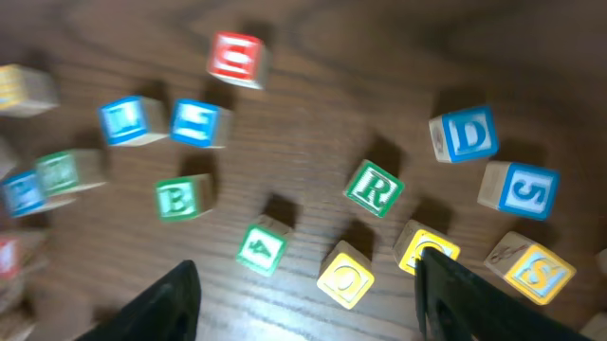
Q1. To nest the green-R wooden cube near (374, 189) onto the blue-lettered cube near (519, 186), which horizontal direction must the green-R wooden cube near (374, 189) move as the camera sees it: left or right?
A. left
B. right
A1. B.

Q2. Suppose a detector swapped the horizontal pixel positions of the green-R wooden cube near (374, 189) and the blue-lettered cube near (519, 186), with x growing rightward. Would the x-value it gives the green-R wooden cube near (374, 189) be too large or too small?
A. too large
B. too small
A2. A.

